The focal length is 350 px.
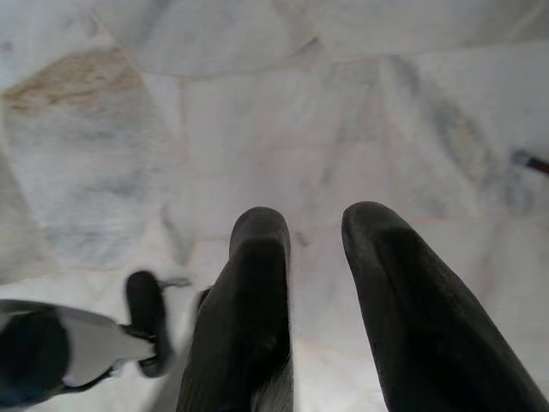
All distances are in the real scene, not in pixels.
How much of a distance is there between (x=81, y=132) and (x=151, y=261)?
0.956 feet

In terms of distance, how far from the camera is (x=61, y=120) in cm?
68.6

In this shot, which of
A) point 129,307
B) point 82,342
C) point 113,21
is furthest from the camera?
point 113,21

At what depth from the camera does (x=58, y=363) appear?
13.30 inches

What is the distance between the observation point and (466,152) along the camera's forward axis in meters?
0.654

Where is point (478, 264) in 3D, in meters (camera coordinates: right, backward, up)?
(0.381, -0.644, -0.118)

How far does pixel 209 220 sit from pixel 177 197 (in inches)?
3.02

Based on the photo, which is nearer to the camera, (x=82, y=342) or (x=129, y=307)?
(x=82, y=342)

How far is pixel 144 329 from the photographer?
0.600 m

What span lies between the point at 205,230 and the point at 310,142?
26.3 centimetres

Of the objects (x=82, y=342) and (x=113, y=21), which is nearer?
(x=82, y=342)

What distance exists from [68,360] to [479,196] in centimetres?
69.0

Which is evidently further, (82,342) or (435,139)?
(435,139)

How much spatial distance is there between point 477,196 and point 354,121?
0.271m

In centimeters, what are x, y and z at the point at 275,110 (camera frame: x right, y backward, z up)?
(0.1, -66.8, 17.7)

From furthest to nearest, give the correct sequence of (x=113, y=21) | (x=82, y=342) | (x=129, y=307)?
(x=113, y=21), (x=129, y=307), (x=82, y=342)

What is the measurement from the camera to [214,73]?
0.675m

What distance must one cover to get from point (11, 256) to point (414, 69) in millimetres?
873

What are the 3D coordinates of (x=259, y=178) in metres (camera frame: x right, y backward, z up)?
(-0.030, -0.664, 0.044)

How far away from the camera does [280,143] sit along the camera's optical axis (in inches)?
26.18

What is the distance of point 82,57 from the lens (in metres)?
0.692

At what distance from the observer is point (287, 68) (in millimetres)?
671

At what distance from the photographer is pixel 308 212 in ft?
2.160
